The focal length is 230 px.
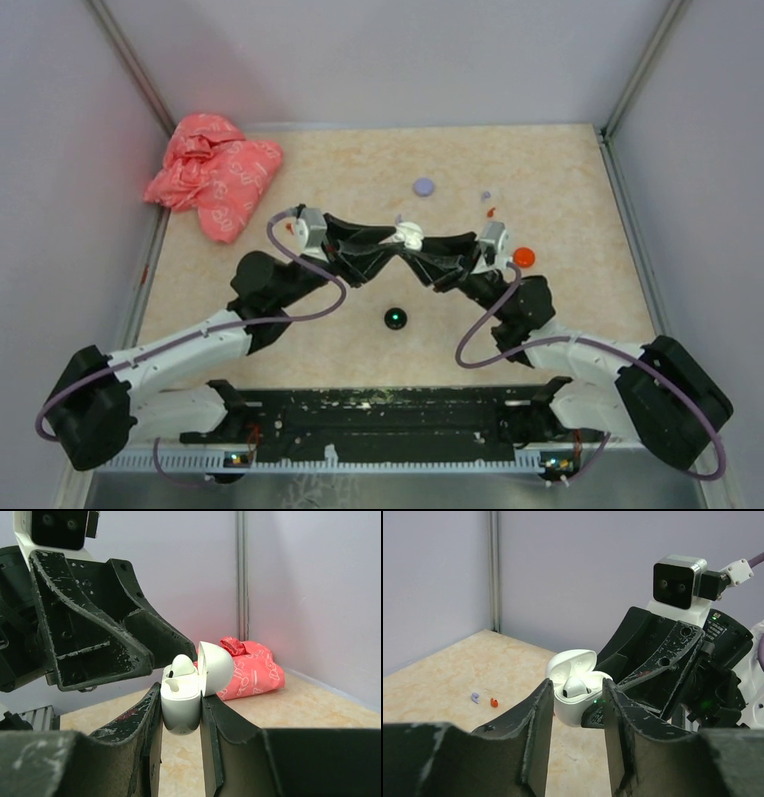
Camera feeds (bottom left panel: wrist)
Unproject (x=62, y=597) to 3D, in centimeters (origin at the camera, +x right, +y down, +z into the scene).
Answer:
(-8.1, -3.7, 14.6)

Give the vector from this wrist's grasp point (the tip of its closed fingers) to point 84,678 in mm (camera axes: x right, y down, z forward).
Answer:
(-71, -5, 15)

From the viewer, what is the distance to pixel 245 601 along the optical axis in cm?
91.6

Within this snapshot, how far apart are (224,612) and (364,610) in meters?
0.463

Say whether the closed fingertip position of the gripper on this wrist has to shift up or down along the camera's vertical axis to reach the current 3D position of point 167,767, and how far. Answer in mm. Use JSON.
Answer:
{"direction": "down", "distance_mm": 203}

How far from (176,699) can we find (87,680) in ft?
0.265

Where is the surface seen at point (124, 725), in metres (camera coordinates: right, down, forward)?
(-0.023, 0.025, 0.082)

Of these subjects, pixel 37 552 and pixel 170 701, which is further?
pixel 37 552

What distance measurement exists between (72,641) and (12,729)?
1.139 ft

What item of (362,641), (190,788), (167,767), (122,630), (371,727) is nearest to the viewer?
(122,630)

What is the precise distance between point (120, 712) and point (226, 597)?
1.848 ft

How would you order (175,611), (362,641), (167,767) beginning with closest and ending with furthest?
(167,767) < (362,641) < (175,611)

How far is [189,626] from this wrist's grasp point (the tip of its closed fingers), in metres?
0.728

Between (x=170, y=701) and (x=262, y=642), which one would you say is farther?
(x=262, y=642)

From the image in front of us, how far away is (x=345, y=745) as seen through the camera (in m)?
0.033

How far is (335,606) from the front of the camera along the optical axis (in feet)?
2.010

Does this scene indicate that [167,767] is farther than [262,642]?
No

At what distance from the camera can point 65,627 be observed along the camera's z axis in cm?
16.2

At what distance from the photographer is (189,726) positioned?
11.5 cm

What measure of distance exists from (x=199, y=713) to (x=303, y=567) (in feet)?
2.287

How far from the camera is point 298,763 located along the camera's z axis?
1.22 inches

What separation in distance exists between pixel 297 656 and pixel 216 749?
781 mm

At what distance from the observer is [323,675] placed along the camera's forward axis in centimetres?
69.6

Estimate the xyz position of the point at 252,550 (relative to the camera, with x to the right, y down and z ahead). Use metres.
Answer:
(0.221, -0.377, 0.831)

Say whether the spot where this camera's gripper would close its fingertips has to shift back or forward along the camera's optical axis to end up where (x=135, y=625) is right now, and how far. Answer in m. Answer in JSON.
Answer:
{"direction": "forward", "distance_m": 0.032}

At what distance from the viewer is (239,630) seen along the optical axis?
3.175ft

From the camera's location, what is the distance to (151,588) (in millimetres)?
761
